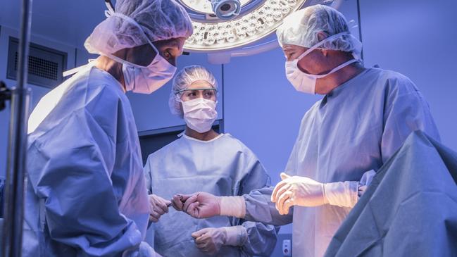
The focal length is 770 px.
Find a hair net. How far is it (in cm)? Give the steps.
Location: (315, 24)
Opposite edges: (281, 24), (361, 43)
Apparent size = sqrt((361 - 281)**2 + (43 - 24)**2) = 82 px
Actual size ~ 26.6 cm
Depth = focal length * actual size / apparent size = 770 * 26.6 / 82 = 249.8 cm
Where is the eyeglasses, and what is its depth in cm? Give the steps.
Location: (198, 93)
Opposite edges: (174, 93), (216, 93)
Apparent size = 216 - 174 = 42 px
Actual size ~ 16.7 cm
Depth = focal length * actual size / apparent size = 770 * 16.7 / 42 = 306.2 cm
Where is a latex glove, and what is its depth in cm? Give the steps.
Location: (219, 238)
Opposite edges: (195, 241), (246, 234)
Apparent size = sqrt((246 - 195)**2 + (241 - 234)**2) = 51 px
Actual size ~ 19.0 cm
Depth = focal length * actual size / apparent size = 770 * 19.0 / 51 = 286.9 cm
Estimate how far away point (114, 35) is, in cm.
218.7
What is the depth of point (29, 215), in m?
1.934
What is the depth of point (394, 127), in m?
2.301
